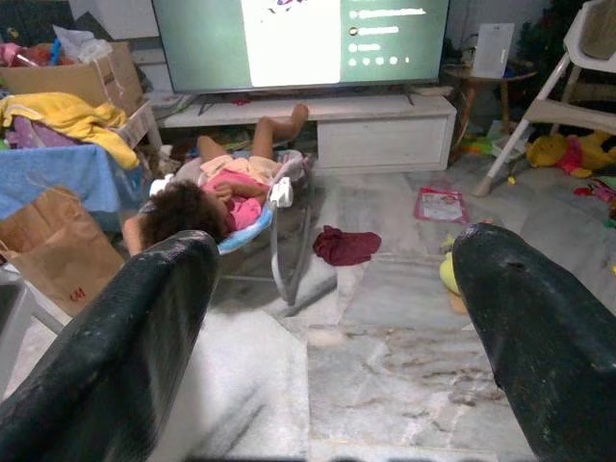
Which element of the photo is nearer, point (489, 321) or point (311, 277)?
point (489, 321)

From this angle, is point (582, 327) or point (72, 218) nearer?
point (582, 327)

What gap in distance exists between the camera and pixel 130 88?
50.63 inches

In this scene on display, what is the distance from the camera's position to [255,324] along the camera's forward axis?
1.037 meters

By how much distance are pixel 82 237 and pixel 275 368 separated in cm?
55.4

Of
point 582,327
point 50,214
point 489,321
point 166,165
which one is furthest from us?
point 166,165

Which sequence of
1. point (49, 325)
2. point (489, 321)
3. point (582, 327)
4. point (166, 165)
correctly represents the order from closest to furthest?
point (582, 327) < point (489, 321) < point (49, 325) < point (166, 165)

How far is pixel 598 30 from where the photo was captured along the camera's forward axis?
128.9 centimetres

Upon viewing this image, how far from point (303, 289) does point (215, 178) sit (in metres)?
0.420

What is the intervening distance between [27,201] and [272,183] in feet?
2.430

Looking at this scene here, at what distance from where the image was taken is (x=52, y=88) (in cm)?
112.5

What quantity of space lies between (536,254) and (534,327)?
0.019m

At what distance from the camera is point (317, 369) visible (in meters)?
0.924

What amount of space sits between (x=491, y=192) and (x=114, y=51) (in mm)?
1399

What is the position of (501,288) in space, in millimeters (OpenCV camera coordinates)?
(38, 12, 78)

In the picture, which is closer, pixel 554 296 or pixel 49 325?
pixel 554 296

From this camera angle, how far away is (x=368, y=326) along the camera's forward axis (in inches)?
40.03

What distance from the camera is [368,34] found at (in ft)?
4.918

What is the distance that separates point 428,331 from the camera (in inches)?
39.15

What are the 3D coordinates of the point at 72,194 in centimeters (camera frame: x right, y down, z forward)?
(-62.7, -9.1, 102.1)

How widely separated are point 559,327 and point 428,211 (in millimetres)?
1415

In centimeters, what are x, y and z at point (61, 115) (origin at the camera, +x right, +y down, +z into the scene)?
(-68.6, -31.1, 106.6)

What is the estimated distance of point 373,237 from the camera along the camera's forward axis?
131.2cm
